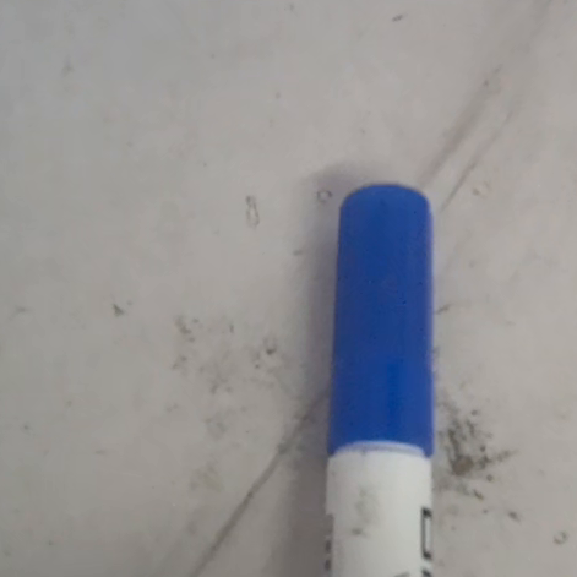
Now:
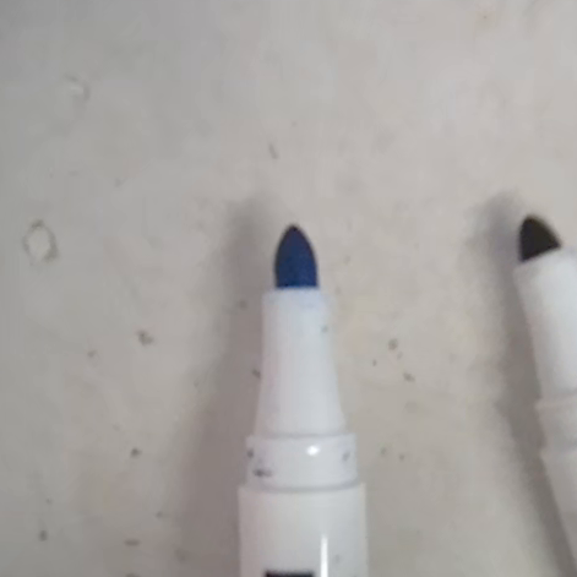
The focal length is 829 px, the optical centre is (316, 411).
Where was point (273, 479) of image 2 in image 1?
moved
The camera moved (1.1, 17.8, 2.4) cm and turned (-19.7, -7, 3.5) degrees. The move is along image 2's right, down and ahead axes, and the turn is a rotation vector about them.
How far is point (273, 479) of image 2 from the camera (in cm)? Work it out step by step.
Same point in image 1: it moved, so can't triangulate
Depth: about 8.6 cm
